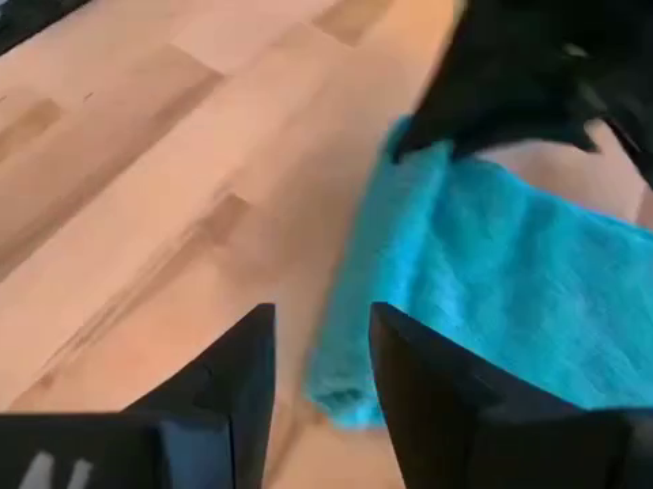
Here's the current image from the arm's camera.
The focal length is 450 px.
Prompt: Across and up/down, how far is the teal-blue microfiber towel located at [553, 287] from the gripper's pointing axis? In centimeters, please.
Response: right 10.9, down 3.1

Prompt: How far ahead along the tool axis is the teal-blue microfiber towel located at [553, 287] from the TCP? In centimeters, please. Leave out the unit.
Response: 8.3

